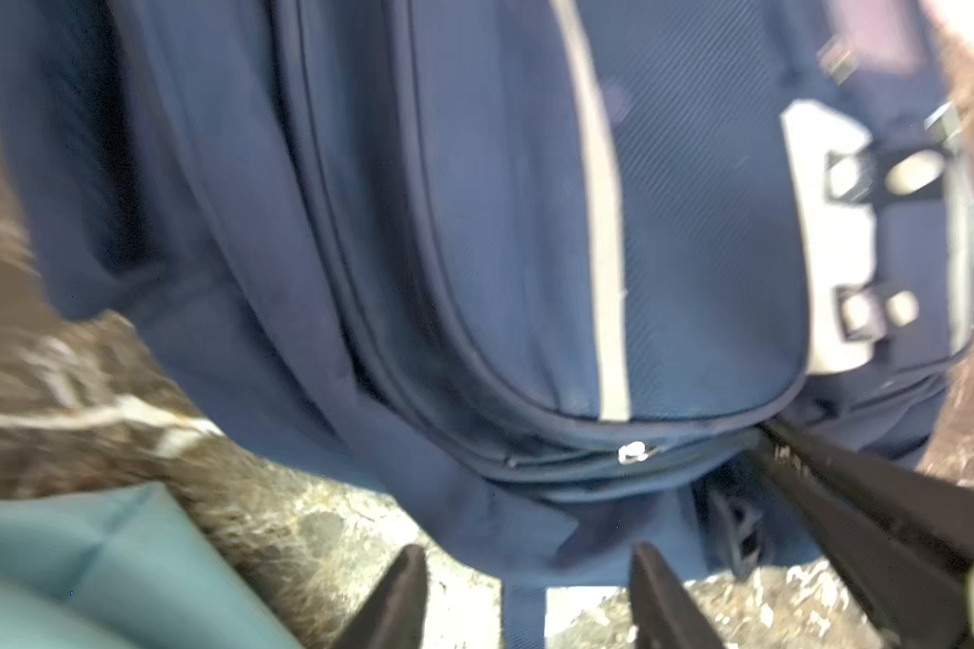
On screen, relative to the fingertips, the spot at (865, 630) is lower.
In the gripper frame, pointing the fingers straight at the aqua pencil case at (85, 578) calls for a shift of 12.1cm left and 2.6cm down.
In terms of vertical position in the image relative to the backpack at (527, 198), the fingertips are further down.
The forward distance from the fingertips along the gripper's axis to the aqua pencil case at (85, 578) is 1.5cm.
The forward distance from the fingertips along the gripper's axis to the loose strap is 6.0cm.
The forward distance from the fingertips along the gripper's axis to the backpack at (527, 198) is 5.8cm.
